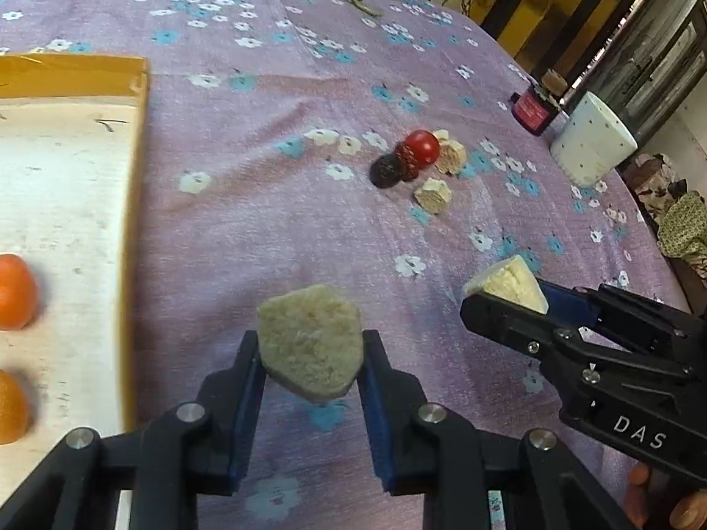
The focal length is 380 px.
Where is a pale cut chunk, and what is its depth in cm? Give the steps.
Position in the image: (310, 341)
Endpoints: (305, 288), (318, 401)
Size in pixels = √((318 - 305)² + (401 - 288)²) = 114 px
Physical size ≈ 3.2 cm
Depth = focal length · physical size / size in pixels = 380 · 3.2 / 114 = 10.7 cm
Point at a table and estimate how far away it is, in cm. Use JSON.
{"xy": [254, 80], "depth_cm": 29.1}
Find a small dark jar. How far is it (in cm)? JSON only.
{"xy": [533, 111], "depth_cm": 41.6}
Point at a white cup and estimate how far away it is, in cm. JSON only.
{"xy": [594, 141], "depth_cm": 35.3}
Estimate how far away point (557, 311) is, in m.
0.155
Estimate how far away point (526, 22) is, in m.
1.083
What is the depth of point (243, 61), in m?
0.308
